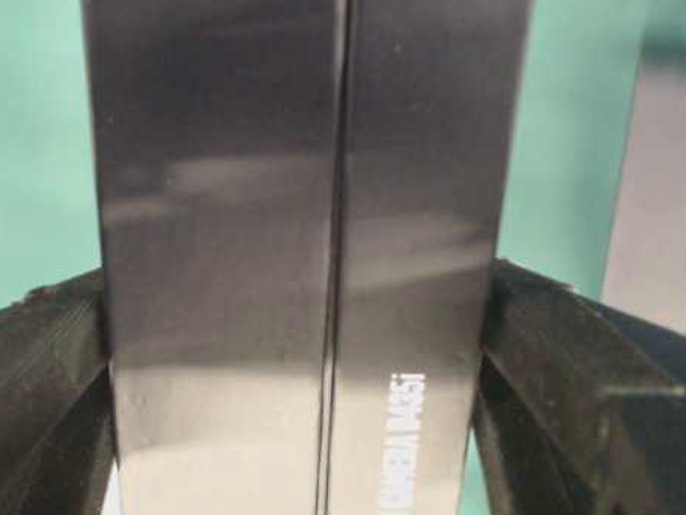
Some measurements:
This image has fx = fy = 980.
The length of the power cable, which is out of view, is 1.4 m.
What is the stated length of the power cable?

The power cable is stated to be 1.4 m long.

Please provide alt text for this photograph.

A close-up view shows a dark, glossy object with white lettering between two black gripper fingers, above a green surface.

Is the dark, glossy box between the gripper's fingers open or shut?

The box appears to be shut.

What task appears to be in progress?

Gripping a packaged item

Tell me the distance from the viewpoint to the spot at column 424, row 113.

Roughly 11.2 cm

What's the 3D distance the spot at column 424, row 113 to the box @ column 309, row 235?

Roughly 2.1 cm

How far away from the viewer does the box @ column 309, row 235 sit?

Roughly 11.9 cm

